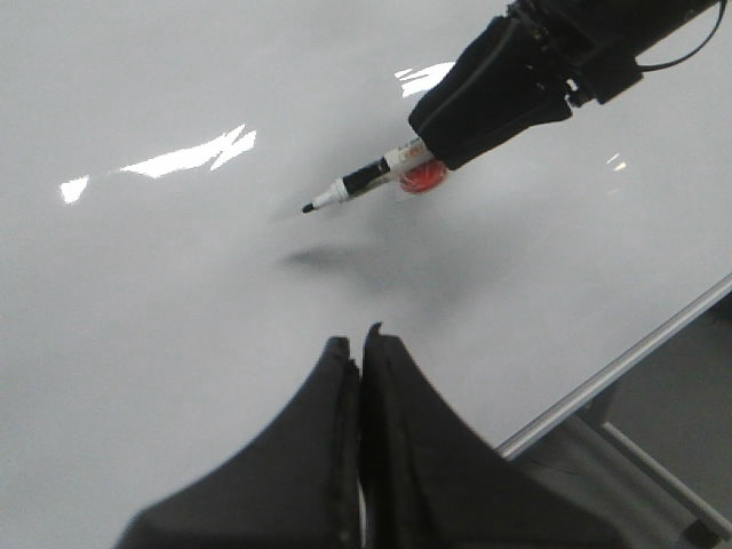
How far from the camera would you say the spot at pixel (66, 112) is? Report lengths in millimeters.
Estimated at 306 mm.
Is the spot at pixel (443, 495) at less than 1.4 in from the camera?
No
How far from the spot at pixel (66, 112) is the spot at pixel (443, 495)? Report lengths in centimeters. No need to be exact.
It's about 31 cm.
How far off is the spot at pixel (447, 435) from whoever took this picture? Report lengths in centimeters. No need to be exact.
It's about 8 cm away.
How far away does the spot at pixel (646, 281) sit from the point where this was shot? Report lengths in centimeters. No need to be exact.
It's about 56 cm away.
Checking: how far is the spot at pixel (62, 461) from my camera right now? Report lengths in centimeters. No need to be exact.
The depth is 31 cm.
